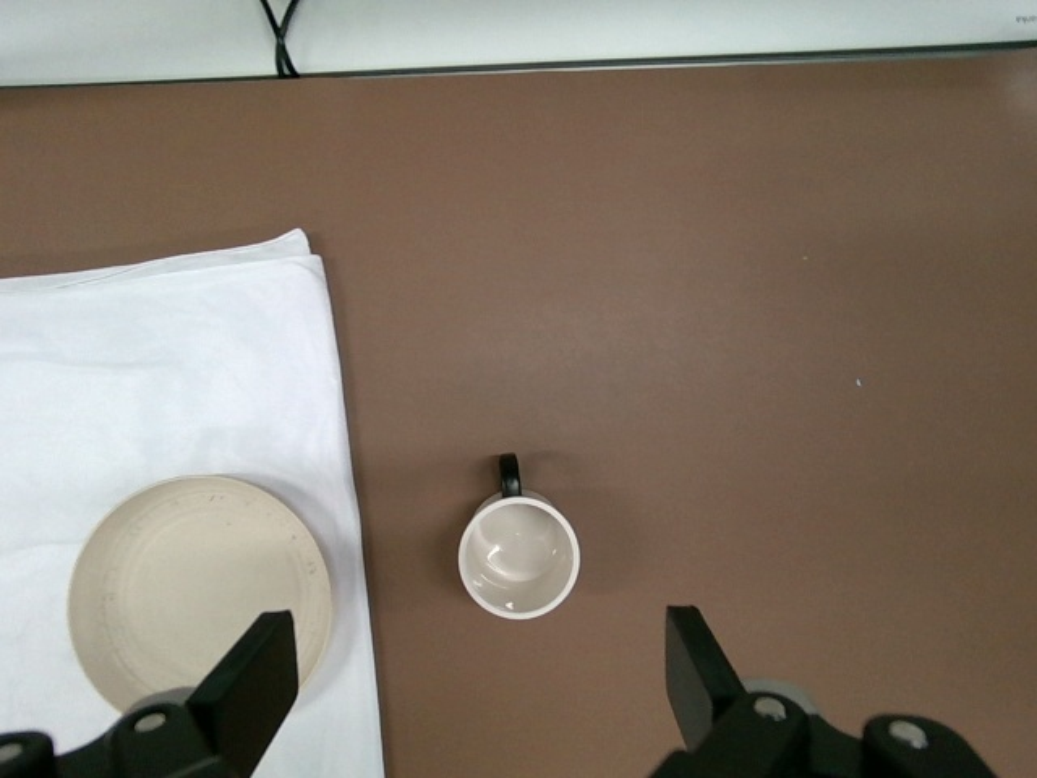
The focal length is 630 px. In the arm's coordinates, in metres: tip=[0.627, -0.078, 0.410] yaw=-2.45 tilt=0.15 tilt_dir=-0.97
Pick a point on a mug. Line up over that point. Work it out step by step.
Mug: pixel (520, 550)
Spot straight below the gripper: (500, 479)
Gap right in the picture ≈ 0.017 m
Gap up in the picture ≈ -0.071 m
Picture right, in the arm's axes = (cos(yaw), sin(yaw)) = (cos(-2.45), sin(-2.45)) = (-0.770, -0.638)
Picture up, in the arm's axes = (-sin(yaw), cos(yaw)) = (0.638, -0.770)
Move = gap right × picture right + gap up × picture up = 0.017 × (-0.770, -0.638) + (-0.071) × (0.638, -0.770) = (-0.058, 0.044) m
Goal = tip + move = (0.627, -0.078) + (-0.058, 0.044) = (0.569, -0.034) m
Distance to move = √((-0.058)² + 0.044²) = 0.073 m
Lined up already (within 0.02 m)? 0.073 ≥ 0.02, so no
